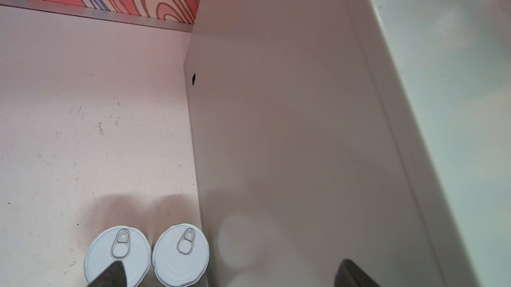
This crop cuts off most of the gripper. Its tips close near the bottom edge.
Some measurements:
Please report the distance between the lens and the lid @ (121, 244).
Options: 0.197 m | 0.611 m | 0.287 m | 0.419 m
0.287 m
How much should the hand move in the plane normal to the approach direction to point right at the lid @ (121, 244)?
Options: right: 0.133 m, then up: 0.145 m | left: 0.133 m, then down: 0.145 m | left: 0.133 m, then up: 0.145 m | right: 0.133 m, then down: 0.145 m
left: 0.133 m, then down: 0.145 m
